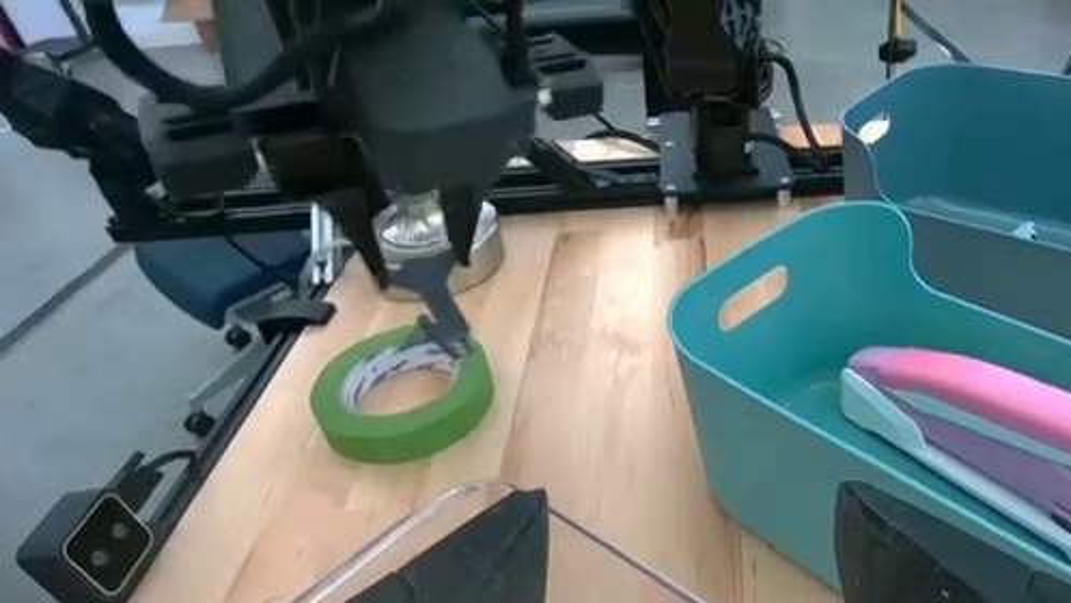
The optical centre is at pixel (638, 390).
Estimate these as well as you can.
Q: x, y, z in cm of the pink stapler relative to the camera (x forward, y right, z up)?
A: [33.3, 19.8, -2.8]
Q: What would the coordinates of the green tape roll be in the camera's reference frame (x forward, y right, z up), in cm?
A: [43.8, -14.4, -2.9]
